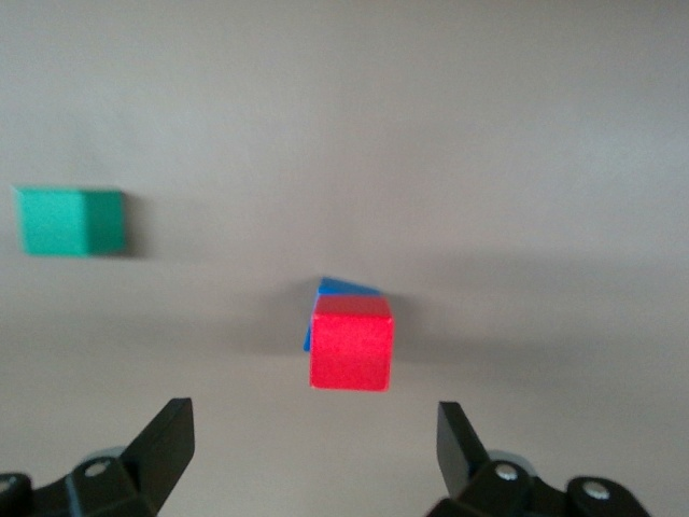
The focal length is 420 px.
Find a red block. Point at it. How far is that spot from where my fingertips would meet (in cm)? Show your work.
Where the fingertips would meet: at (319, 411), depth ≈ 16.4 cm
Red block: at (352, 327), depth ≈ 26.7 cm
Ahead = object depth − fingertip depth = 26.7 − 16.4 = 10.3 cm
Right of the fingertips ≈ 1.4 cm
Down from the fingertips ≈ -1.6 cm
Distance = √(ahead² + right² + down²) = √(10.3² + 1.4² + (-1.6)²) = 10.5 cm
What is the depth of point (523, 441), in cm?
36.9
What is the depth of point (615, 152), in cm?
33.2
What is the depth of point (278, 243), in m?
0.35
